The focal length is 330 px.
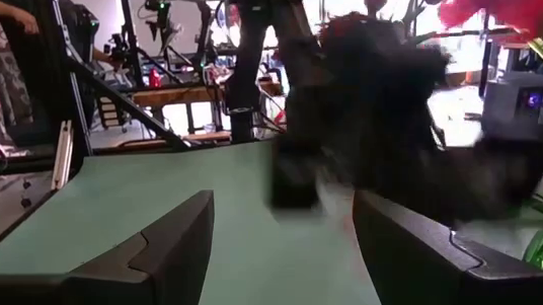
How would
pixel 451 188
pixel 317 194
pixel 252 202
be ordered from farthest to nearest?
1. pixel 252 202
2. pixel 317 194
3. pixel 451 188

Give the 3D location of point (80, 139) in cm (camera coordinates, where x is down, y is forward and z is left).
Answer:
(-3.1, 74.3, 44.2)

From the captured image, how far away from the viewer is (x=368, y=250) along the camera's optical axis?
9.6 cm

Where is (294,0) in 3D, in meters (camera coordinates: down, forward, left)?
(-0.183, 0.397, -0.027)

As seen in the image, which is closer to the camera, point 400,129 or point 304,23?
point 400,129

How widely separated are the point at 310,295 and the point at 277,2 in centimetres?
33.1

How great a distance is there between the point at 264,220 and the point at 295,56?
0.746 ft

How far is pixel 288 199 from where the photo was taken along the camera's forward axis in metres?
0.215

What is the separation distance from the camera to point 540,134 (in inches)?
8.85

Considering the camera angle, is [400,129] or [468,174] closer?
[468,174]

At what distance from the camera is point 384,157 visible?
197mm

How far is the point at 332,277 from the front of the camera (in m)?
0.350

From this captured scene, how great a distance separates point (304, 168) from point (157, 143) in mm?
683

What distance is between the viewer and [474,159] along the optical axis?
0.608 feet

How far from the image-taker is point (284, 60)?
384 mm

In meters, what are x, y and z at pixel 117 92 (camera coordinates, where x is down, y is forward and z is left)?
(-0.133, 0.720, 0.344)

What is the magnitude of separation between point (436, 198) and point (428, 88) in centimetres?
8.4

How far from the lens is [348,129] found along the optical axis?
211 millimetres

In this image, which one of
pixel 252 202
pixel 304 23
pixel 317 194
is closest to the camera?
pixel 317 194

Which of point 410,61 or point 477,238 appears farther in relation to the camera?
point 477,238

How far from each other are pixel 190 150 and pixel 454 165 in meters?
0.663

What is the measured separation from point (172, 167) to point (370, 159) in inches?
21.76

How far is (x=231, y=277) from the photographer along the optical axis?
0.357 metres
